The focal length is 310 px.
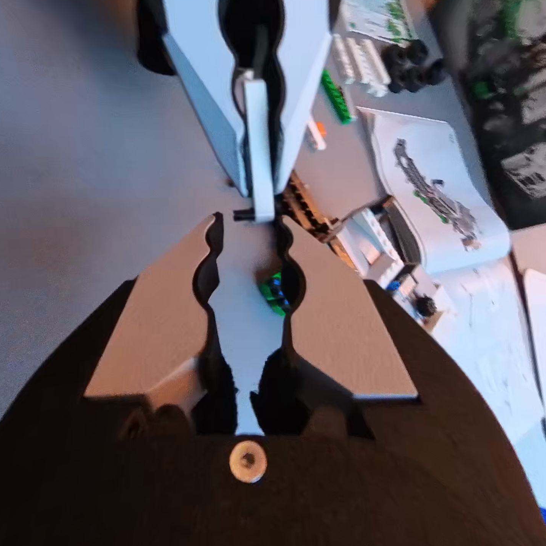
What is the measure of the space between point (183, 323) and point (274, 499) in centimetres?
4.4

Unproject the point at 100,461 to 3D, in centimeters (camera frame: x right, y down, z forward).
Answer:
(-2.8, 3.0, 5.1)

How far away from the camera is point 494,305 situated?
376 millimetres

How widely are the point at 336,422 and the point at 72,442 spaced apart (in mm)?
49

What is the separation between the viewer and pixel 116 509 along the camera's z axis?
0.05m

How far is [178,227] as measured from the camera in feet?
0.68

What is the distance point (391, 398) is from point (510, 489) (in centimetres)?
2.0

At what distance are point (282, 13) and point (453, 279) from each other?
0.32 m

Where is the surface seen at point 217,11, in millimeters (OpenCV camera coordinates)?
(-20, -97, 104)

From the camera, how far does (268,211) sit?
0.416ft

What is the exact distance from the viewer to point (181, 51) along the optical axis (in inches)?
4.05

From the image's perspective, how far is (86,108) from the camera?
0.606 feet

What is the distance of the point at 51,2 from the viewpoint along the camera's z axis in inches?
7.17

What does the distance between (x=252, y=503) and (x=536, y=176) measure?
527 mm

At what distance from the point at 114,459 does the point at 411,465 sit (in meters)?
0.05

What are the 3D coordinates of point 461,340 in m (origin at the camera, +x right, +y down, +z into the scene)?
(0.194, 0.067, 0.338)

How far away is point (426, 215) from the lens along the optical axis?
328 millimetres

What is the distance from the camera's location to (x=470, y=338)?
0.35 metres
